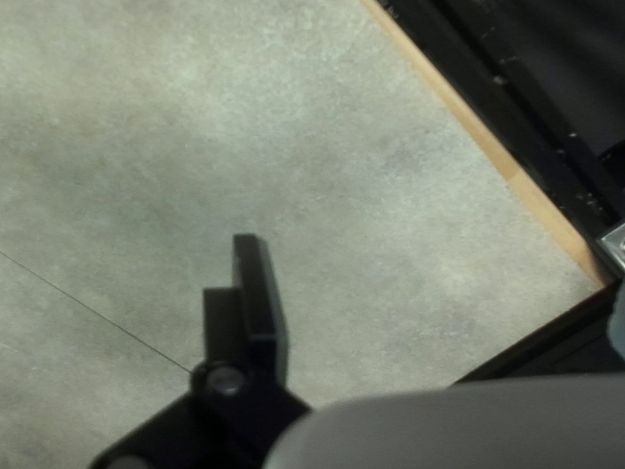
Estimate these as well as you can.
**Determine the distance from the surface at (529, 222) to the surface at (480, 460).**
21.7 cm

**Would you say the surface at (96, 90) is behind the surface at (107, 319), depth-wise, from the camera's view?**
No

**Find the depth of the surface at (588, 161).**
27.4 cm

